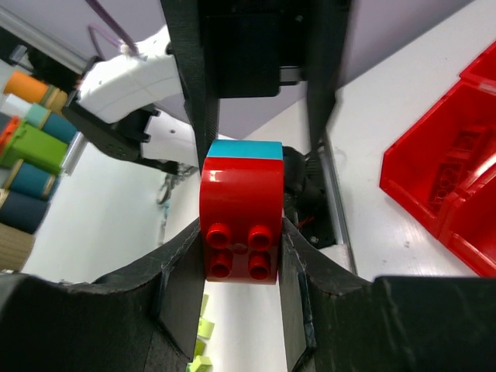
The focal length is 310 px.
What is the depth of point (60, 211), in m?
2.03
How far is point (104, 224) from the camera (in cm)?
220.0
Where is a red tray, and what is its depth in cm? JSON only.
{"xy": [439, 168], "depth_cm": 42.9}
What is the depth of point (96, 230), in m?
2.14
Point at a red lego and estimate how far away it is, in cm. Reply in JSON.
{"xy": [242, 190], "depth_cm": 11.7}
